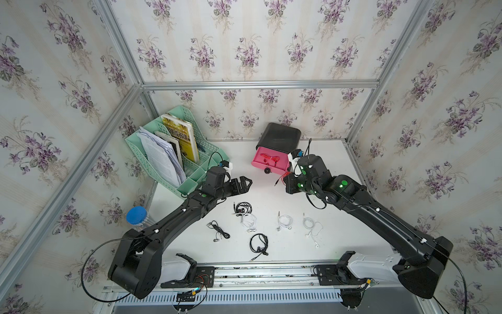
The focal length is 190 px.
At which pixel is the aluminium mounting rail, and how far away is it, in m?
(247, 274), 0.765 m
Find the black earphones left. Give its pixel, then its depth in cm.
(214, 224), 88.2 cm
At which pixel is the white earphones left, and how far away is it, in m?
(248, 220), 0.897 m
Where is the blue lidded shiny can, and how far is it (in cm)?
(135, 214), 71.3 cm
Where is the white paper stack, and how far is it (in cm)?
(160, 152), 84.8 cm
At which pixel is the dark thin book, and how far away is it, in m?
(174, 142), 0.929 m
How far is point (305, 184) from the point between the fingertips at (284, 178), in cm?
15.8
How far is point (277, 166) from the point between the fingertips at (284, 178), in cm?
20.1
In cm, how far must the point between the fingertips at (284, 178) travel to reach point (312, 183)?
22.5
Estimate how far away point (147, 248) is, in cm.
41.0
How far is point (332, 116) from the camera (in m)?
1.15
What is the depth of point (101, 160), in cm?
73.7
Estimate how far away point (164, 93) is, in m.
1.01
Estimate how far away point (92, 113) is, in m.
0.70
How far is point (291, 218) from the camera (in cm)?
89.9
